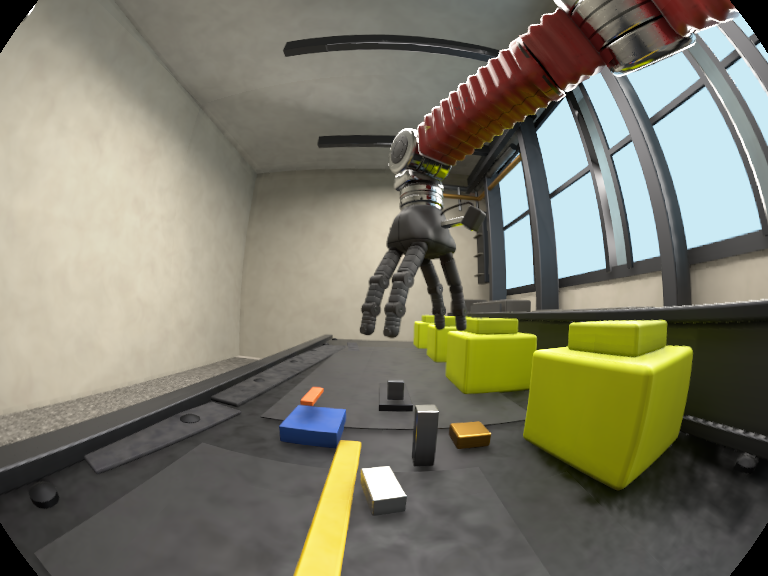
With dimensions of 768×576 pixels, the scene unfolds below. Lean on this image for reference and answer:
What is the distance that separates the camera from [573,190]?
255.3cm

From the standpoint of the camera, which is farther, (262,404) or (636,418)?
(262,404)

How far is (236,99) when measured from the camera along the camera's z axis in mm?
3190

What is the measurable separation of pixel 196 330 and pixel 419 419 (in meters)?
4.813

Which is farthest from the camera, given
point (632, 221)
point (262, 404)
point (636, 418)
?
point (632, 221)

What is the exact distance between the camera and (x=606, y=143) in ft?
5.941

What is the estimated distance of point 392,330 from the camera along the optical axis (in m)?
0.267

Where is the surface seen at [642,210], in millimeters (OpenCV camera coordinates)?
(2263, -678, 1533)

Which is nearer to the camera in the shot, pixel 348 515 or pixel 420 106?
pixel 348 515

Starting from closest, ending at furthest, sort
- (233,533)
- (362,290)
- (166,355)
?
(233,533)
(166,355)
(362,290)

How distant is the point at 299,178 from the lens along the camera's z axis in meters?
5.819

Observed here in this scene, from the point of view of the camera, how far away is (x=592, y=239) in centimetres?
229.6

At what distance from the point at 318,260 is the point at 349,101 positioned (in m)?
3.261

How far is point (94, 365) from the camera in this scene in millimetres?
1690

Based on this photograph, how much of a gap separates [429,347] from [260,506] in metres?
1.537

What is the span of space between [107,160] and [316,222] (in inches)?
172.50

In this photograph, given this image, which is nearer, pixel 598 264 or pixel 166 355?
pixel 598 264

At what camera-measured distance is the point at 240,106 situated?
11.091 ft

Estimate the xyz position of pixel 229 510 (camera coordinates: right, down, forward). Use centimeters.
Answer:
(-21.4, 30.8, 24.1)

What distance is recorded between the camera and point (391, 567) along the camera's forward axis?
18.6cm

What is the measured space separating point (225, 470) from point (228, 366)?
4868mm

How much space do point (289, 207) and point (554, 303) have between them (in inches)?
217.43

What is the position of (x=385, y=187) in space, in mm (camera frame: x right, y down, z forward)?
(34, -2256, 5808)
